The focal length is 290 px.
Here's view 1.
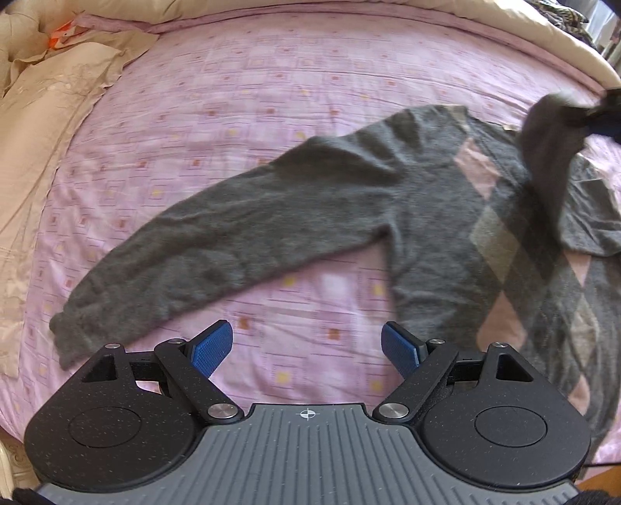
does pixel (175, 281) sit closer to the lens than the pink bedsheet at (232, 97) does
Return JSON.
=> {"estimate": true}
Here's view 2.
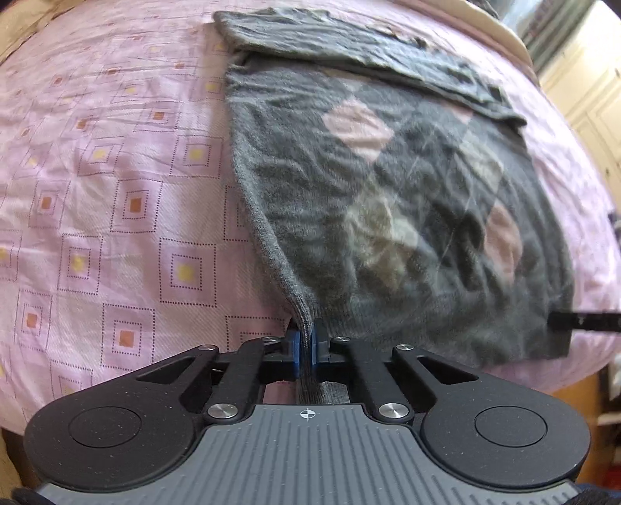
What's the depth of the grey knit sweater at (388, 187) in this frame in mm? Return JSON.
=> {"estimate_mm": 209}
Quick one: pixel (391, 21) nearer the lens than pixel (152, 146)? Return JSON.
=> {"estimate": false}
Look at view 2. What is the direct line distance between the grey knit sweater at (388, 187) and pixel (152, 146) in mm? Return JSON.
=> {"estimate_mm": 182}
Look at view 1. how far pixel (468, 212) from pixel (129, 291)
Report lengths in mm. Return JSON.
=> {"estimate_mm": 392}
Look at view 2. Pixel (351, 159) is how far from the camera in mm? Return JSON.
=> {"estimate_mm": 210}
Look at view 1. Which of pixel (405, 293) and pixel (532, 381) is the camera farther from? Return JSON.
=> {"estimate": "pixel (405, 293)"}
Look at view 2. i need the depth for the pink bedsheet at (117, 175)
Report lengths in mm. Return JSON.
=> {"estimate_mm": 169}
